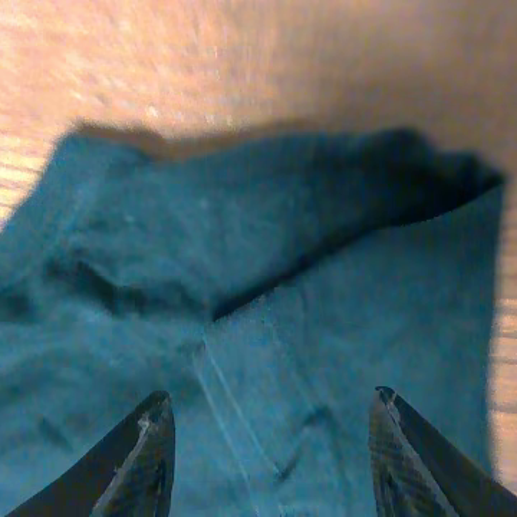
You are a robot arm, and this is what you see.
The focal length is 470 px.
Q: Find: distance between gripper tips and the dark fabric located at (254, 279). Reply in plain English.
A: From the fingertips, the distance to the dark fabric located at (254, 279) comes to 0.076m.
